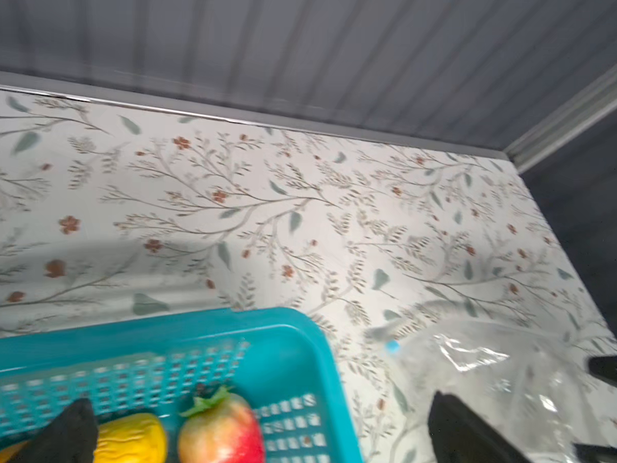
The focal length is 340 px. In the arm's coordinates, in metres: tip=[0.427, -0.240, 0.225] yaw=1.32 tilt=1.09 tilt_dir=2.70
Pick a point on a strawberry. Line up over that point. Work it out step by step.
Strawberry: at (224, 447)
Where the gripper would land: (168, 449)
Gap right in the image: about 0.030 m
Gap up in the image: about -0.001 m
Image right, in the arm's axes = (cos(yaw), sin(yaw)) = (cos(1.32), sin(1.32)) = (0.248, 0.969)
Image up, in the arm's axes = (-sin(yaw), cos(yaw)) = (-0.969, 0.248)
Move = gap right * image right + gap up * image up = 0.030 * (0.248, 0.969) + (-0.001) * (-0.969, 0.248) = (0.008, 0.029) m
New position = tip + move = (0.427, -0.240) + (0.008, 0.029) = (0.435, -0.211) m
Distance to move = sqrt(0.008^2 + 0.029^2) = 0.030 m
Lined up before moving (within 0.02 m)? 0.030 >= 0.02, so no
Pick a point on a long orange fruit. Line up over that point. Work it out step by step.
Long orange fruit: at (124, 454)
Where the gripper would land: (168, 449)
Gap right in the image: about -0.031 m
Gap up in the image: about -0.003 m
Image right, in the arm's axes = (cos(yaw), sin(yaw)) = (cos(1.32), sin(1.32)) = (0.248, 0.969)
Image up, in the arm's axes = (-sin(yaw), cos(yaw)) = (-0.969, 0.248)
Move = gap right * image right + gap up * image up = -0.031 * (0.248, 0.969) + (-0.003) * (-0.969, 0.248) = (-0.005, -0.031) m
New position = tip + move = (0.427, -0.240) + (-0.005, -0.031) = (0.422, -0.271) m
Distance to move = sqrt((-0.005)^2 + (-0.031)^2) = 0.031 m
Lined up before moving (within 0.02 m)? 0.031 >= 0.02, so no
